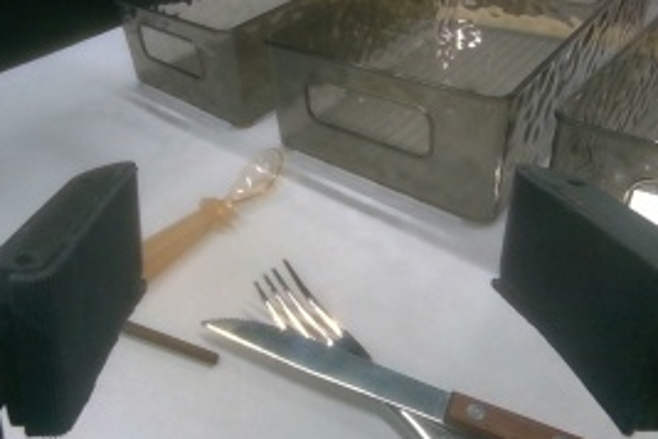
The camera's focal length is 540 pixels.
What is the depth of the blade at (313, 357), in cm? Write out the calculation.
Real span ≈ 10.0 cm
Endpoints: (219, 320), (444, 409)
Apparent span = √((444 − 219)² + (409 − 320)²) = 242 px
Distance = focal length × real span ÷ apparent span = 540 × 10.0 ÷ 242 = 22.3 cm
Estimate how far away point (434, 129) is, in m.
0.265
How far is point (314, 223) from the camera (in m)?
0.300
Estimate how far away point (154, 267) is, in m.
0.278
